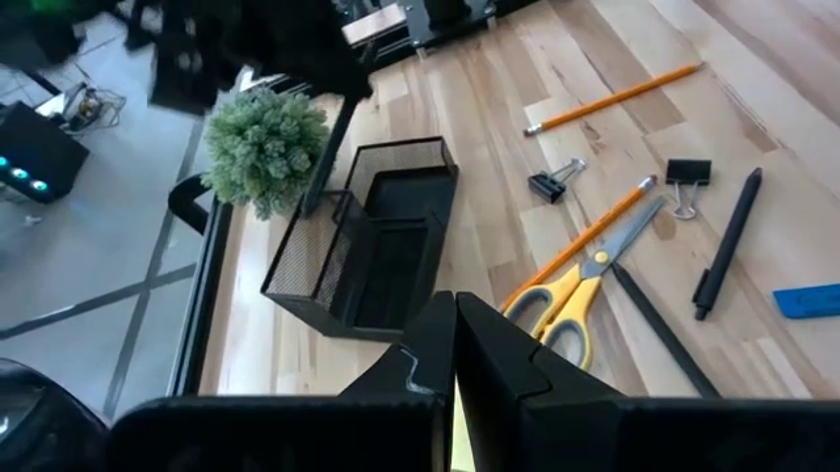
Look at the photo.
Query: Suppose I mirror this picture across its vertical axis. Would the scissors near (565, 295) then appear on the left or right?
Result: left
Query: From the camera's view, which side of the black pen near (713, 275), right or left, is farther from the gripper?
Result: right
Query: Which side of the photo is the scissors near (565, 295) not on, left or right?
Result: left
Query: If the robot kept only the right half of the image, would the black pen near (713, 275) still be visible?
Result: yes
